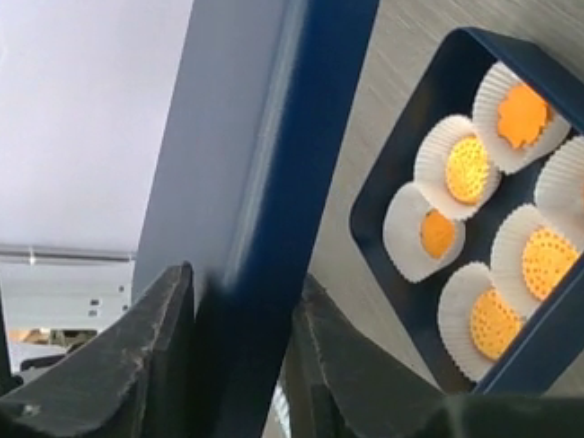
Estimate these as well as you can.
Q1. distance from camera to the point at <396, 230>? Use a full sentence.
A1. The point at <396, 230> is at a depth of 56.0 centimeters.

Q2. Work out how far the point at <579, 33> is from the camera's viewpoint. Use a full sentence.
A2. Measured from the camera, the point at <579, 33> is 44.9 centimeters away.

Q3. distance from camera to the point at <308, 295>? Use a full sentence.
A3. Along the camera's viewing axis, the point at <308, 295> is 12.0 centimeters out.

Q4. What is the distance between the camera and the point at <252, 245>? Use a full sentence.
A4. From the lens, the point at <252, 245> is about 11.5 centimeters away.

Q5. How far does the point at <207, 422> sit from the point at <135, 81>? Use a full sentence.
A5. The point at <207, 422> lies at a distance from the point at <135, 81> of about 80.8 centimeters.

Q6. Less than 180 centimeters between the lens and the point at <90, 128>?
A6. Yes

